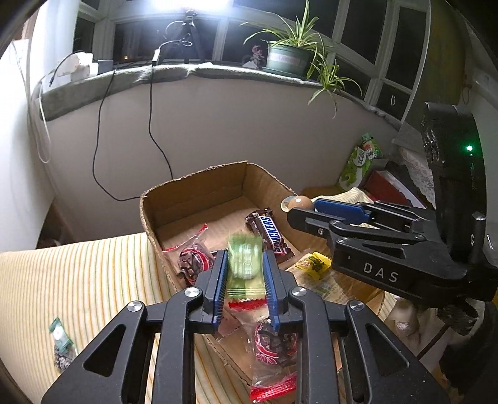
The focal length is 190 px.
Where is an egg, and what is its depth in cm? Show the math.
Position in the image: (297, 203)
Opposite edges: (280, 205), (312, 201)
Span in pixels = sqrt((312 - 280)^2 + (205 - 201)^2) = 32 px
Physical span: about 3.0 cm
Distance = focal length * physical span / span in pixels = 190 * 3.0 / 32 = 17.8 cm
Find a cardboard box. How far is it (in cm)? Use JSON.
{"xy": [199, 190], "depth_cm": 25.3}
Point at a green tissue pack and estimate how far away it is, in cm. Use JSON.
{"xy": [361, 162], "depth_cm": 72.6}
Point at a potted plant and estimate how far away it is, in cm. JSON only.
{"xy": [289, 56], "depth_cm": 43.8}
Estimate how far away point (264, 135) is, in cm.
55.8
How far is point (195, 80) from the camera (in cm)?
37.4
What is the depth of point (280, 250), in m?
0.227
